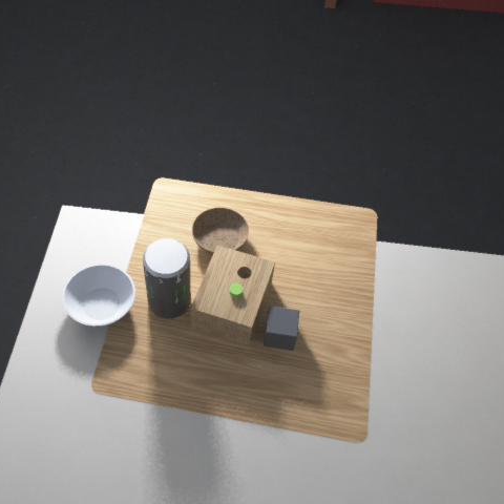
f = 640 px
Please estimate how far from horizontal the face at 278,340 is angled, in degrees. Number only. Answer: 90
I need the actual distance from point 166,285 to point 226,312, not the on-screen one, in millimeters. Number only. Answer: 95
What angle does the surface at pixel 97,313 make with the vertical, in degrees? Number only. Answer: 89
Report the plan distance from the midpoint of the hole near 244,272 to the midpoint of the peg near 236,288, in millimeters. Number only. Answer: 36
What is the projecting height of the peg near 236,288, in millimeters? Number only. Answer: 9
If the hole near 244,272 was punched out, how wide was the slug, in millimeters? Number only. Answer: 21
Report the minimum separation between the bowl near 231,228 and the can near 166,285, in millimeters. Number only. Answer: 62
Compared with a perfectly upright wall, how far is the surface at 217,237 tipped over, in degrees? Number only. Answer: 90
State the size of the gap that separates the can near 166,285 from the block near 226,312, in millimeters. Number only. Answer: 13
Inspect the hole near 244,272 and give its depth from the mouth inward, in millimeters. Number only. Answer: 16
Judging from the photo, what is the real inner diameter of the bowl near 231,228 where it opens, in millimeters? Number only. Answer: 89
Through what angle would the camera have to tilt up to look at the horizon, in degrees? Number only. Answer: 55
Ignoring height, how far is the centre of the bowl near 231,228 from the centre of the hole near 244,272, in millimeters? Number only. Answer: 107
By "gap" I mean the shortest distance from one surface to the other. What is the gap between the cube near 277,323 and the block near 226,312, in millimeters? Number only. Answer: 11
